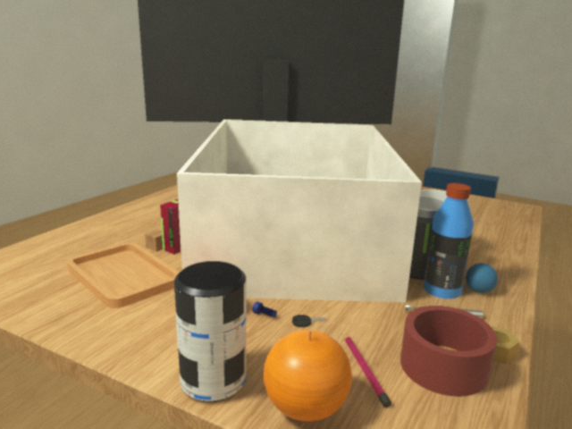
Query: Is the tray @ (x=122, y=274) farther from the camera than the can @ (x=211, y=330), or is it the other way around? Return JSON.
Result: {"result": "tray"}
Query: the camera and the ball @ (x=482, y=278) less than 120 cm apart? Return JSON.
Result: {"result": true}
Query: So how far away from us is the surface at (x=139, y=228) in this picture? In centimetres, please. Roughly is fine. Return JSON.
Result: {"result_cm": 86}
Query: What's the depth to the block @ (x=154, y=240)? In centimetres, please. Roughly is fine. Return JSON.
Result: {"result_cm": 77}
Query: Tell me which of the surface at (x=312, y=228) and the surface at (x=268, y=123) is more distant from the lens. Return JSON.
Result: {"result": "surface at (x=268, y=123)"}
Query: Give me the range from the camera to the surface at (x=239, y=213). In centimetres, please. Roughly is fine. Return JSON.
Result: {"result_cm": 60}
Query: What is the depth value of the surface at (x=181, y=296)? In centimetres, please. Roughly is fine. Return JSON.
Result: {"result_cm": 43}
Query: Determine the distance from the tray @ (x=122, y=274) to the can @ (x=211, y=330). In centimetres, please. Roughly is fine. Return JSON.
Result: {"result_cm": 31}
